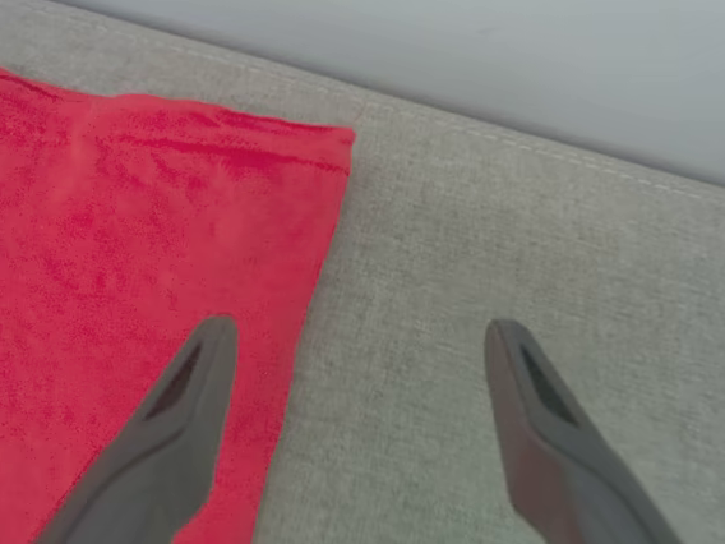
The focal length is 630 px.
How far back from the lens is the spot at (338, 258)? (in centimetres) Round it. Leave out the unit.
20
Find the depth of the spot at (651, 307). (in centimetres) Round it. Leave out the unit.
21
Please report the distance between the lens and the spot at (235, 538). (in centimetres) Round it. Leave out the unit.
17
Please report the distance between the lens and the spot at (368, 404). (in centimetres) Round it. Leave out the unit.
19
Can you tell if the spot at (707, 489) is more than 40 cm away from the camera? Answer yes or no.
no
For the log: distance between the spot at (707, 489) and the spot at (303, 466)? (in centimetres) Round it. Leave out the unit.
12
